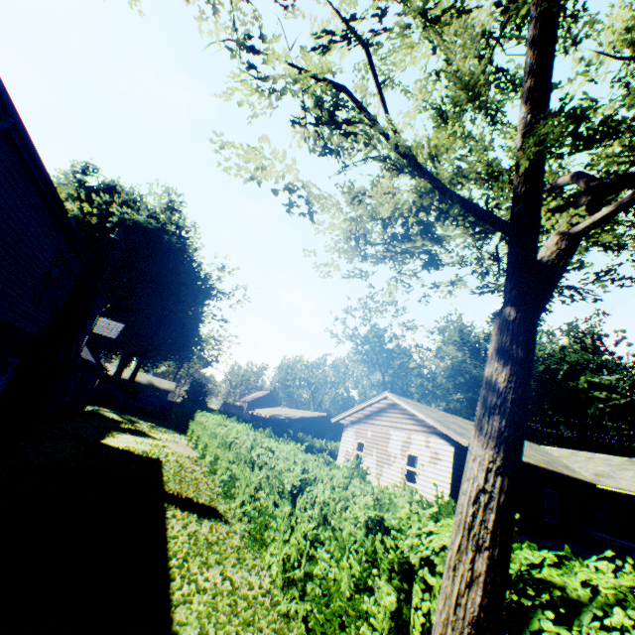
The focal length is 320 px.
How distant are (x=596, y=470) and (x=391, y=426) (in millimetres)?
12650

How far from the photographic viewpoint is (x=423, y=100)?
674 centimetres

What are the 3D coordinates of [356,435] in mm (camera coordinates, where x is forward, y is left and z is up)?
(22266, -2748, -8245)

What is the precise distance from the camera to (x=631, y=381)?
54.0m

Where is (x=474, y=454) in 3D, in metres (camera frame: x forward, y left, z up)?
(3.33, -1.65, -1.44)

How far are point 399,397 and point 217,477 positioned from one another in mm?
11425

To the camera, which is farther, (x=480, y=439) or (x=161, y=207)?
(x=161, y=207)

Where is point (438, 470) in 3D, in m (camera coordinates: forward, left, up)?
(15.41, -5.85, -7.44)

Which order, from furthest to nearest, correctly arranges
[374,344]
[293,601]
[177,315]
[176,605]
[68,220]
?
[374,344], [177,315], [68,220], [293,601], [176,605]

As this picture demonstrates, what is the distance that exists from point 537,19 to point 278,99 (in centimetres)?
290

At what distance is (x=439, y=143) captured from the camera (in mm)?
3811

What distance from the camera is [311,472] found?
277 inches

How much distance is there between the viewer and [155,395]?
1556 inches

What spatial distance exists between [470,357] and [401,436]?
225ft

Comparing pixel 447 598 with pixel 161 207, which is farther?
pixel 161 207

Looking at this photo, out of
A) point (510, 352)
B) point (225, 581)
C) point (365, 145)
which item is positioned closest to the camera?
point (365, 145)

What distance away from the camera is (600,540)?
61.0ft

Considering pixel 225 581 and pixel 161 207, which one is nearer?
pixel 225 581

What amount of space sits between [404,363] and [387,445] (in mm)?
30310

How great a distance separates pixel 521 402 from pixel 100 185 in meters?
57.9

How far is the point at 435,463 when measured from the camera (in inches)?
618

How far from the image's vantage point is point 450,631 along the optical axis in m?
2.76

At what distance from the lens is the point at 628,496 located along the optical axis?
2077cm
